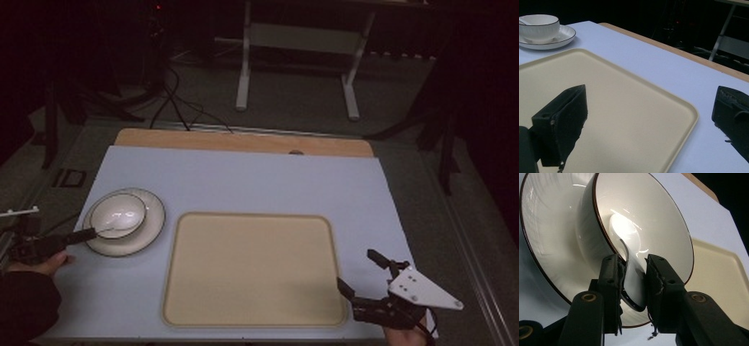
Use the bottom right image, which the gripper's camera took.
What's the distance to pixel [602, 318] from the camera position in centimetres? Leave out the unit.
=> 6.0
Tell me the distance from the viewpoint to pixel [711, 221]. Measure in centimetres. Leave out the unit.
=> 53.5
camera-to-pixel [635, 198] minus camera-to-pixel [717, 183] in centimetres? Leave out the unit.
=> -115.7
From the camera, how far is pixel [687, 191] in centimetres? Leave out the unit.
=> 48.0
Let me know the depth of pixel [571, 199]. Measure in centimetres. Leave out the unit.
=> 17.7
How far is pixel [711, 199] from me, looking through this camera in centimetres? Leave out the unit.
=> 62.8
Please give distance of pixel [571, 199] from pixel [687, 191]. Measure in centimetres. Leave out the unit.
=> 38.0
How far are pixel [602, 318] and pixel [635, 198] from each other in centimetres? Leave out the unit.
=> 14.1
